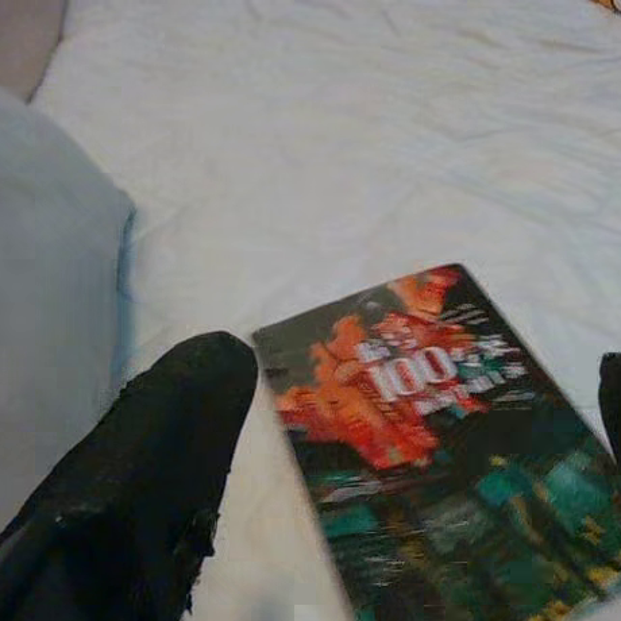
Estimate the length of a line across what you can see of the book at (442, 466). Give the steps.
Real size ≈ 15.6 cm
Opposite edges: (317, 514), (580, 415)
Size in pixels = √((580 - 317)² + (514 - 415)²) = 281 px
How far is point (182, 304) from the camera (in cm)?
38.7
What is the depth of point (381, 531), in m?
0.273
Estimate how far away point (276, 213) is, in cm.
45.8
